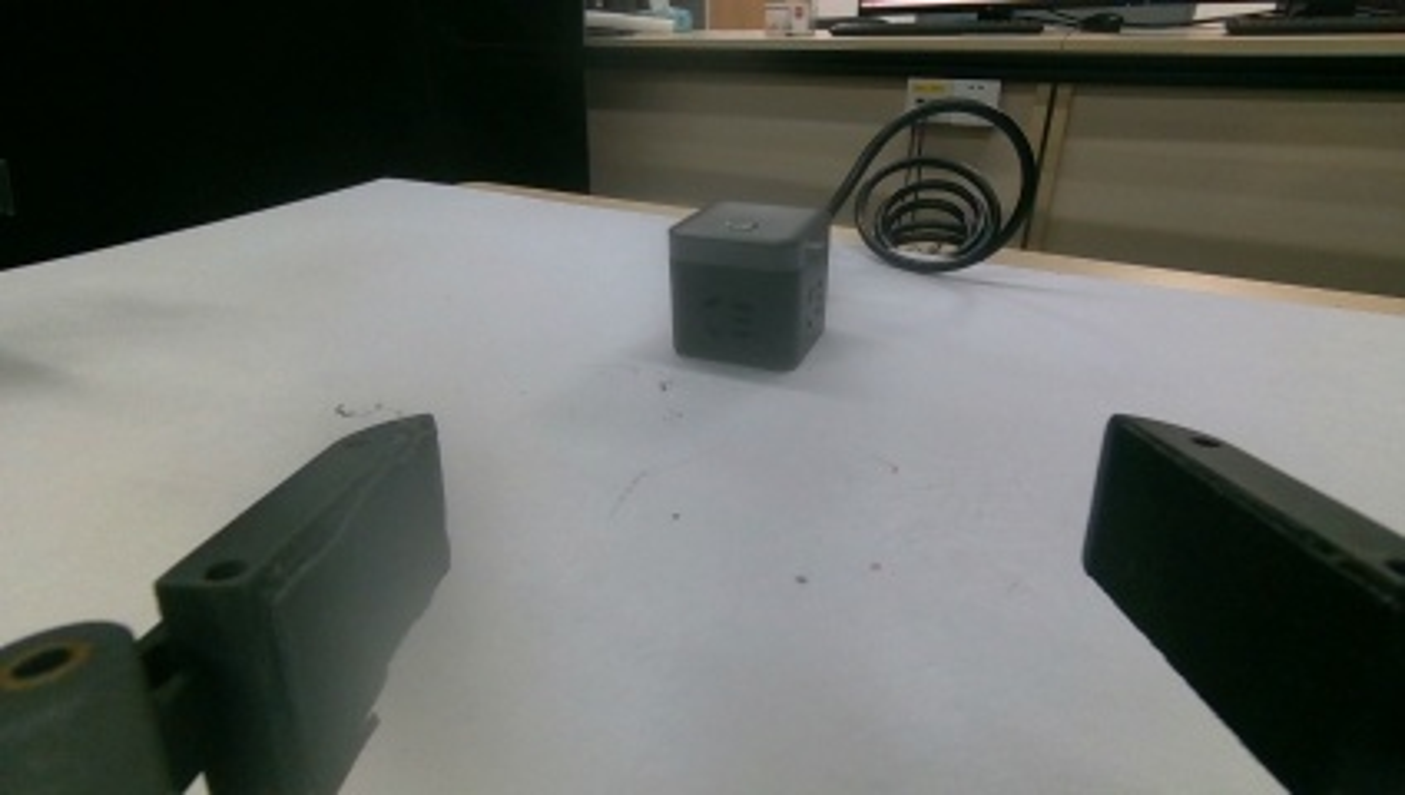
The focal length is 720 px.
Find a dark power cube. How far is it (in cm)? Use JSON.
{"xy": [747, 250], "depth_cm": 28.9}
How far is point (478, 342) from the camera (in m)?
0.346
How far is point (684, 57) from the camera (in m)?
1.611
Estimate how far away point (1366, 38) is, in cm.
108.7
